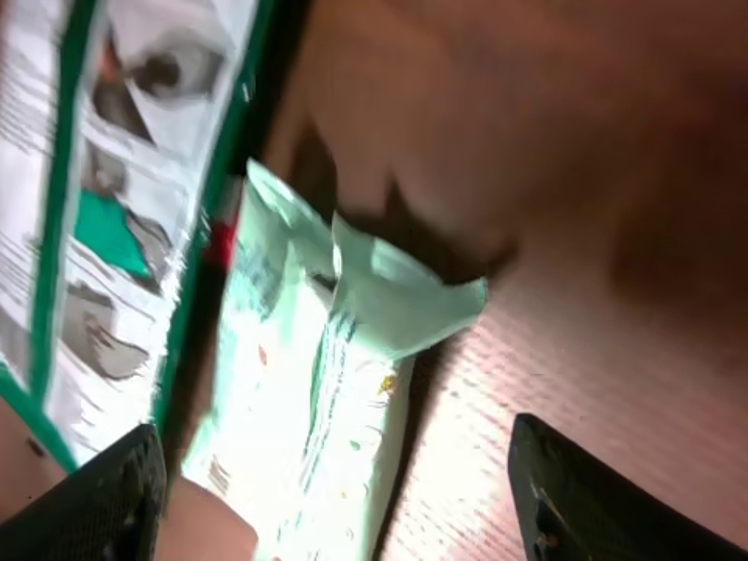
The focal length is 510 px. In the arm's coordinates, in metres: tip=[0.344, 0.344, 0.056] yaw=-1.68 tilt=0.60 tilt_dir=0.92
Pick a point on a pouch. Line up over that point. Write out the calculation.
Pouch: at (317, 407)
Going straight down, the gripper lands at: (396, 405)
Error right in the picture ≈ -0.024 m
Error up in the picture ≈ -0.006 m
Picture right, in the arm's axes = (cos(yaw), sin(yaw)) = (cos(-1.68), sin(-1.68)) = (-0.109, -0.994)
Picture up, in the arm's axes = (-sin(yaw), cos(yaw)) = (0.994, -0.109)
Move = error right × picture right + error up × picture up = -0.024 × (-0.109, -0.994) + (-0.006) × (0.994, -0.109) = (-0.003, 0.025) m
Goal = tip + move = (0.344, 0.344) + (-0.003, 0.025) = (0.341, 0.369) m
Length of the move = √((-0.003)² + 0.025²) = 0.025 m
Lined up before moving (within 0.02 m)? 0.025 ≥ 0.02, so no
